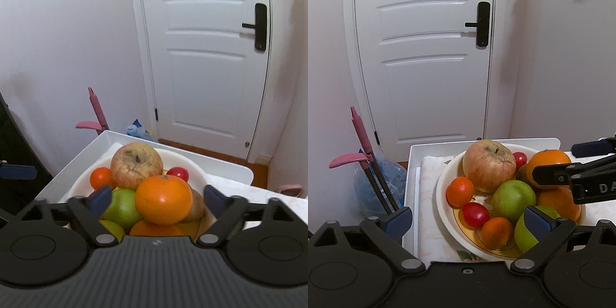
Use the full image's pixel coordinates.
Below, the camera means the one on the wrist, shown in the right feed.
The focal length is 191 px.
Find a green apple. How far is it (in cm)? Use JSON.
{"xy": [514, 200], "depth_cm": 20.3}
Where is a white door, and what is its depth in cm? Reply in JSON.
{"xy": [430, 72], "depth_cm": 100.0}
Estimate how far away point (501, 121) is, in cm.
131.3
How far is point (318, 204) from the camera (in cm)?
57.9
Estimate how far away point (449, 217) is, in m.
0.215
